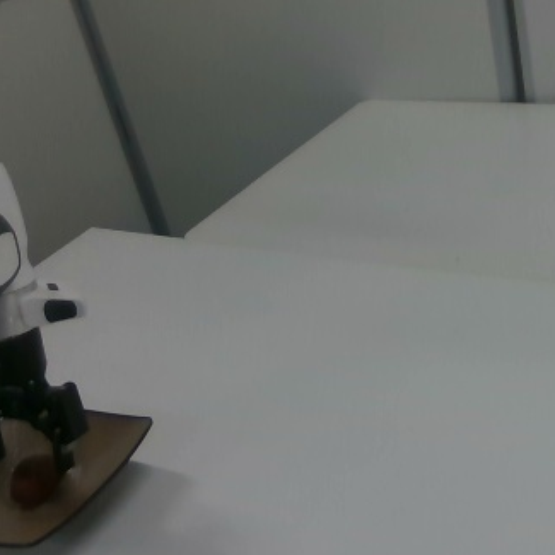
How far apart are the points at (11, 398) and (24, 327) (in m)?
0.096
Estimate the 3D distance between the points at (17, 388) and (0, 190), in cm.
21.9
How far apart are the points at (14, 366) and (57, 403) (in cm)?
5.8
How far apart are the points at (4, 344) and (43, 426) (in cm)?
9.9
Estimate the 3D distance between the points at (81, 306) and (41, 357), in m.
0.073
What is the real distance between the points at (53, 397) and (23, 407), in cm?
4.2
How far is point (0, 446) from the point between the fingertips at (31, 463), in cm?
4.6
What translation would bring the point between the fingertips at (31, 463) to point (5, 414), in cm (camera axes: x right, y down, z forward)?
-1.5, -5.8, -3.4
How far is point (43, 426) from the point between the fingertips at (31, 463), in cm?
7.6
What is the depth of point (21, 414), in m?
1.111
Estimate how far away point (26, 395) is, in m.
1.106
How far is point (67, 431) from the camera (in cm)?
110.5
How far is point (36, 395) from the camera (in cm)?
110.2
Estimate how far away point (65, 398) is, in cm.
110.0
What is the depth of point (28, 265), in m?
1.073
